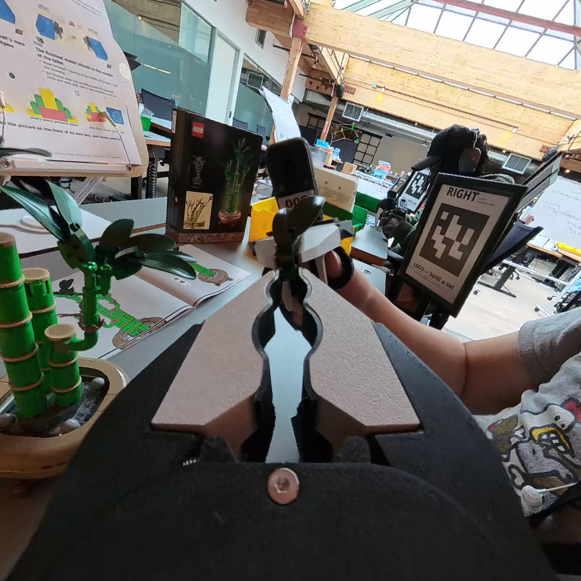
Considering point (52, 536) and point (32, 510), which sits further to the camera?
point (32, 510)

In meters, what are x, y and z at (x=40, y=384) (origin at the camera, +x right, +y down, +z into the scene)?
(-0.172, 0.064, 0.187)

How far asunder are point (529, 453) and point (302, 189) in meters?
0.32

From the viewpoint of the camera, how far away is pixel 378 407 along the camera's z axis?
67 millimetres

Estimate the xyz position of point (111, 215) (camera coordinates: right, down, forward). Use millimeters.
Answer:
(-428, -181, 658)

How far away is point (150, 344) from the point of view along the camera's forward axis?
35.2 centimetres

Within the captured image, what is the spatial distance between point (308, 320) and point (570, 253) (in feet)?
16.85

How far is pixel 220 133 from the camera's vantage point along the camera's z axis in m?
0.58

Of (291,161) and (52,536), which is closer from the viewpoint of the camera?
(52,536)

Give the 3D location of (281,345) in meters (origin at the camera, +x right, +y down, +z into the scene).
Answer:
(-0.013, 0.085, 0.426)

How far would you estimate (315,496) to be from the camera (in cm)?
4.8

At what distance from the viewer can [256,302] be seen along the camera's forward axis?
0.11 meters

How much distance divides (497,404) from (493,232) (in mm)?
424

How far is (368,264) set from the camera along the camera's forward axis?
912 mm

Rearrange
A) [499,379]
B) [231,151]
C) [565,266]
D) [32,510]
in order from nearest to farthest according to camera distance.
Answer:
[32,510] → [499,379] → [231,151] → [565,266]

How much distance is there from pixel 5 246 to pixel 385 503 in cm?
19.7

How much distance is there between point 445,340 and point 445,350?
0.02 meters

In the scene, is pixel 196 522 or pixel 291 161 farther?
pixel 291 161

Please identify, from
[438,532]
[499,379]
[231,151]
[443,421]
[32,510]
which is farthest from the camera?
[231,151]

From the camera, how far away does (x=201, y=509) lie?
4.7 cm

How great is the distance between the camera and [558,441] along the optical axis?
22.8 cm

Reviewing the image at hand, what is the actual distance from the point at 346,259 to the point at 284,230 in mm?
83

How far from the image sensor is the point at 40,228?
0.50 meters
